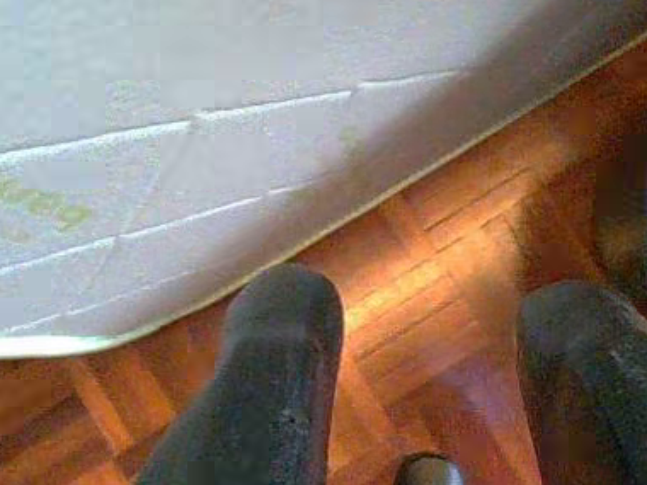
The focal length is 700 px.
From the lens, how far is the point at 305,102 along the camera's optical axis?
34.6 centimetres

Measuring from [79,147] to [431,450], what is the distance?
1.535 ft

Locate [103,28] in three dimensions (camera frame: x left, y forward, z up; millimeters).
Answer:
(65, 214, 63)

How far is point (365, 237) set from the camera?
25.91 inches

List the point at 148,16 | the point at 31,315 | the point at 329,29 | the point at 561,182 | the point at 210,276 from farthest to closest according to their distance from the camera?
the point at 561,182 > the point at 210,276 > the point at 31,315 > the point at 329,29 > the point at 148,16

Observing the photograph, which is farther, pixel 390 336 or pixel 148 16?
pixel 390 336

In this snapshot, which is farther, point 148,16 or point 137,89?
point 137,89

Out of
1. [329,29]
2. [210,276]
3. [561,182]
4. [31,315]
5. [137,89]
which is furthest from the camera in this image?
[561,182]

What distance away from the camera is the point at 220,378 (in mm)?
72

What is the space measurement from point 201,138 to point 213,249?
187 millimetres

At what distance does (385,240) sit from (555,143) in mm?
184

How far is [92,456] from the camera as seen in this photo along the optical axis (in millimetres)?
665

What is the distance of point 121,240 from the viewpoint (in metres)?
0.375

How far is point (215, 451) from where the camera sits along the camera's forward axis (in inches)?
2.44

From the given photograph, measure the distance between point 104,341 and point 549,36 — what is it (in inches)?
16.19

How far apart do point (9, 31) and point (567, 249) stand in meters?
0.541

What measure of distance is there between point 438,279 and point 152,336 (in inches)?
10.77

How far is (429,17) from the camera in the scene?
337 mm

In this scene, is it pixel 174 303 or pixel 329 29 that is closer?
pixel 329 29

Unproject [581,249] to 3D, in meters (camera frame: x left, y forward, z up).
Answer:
(-0.241, 0.634, -0.007)

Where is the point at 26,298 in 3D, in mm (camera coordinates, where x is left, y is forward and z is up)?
(156, 379, -30)

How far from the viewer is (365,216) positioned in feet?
2.165

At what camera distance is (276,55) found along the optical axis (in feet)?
0.946
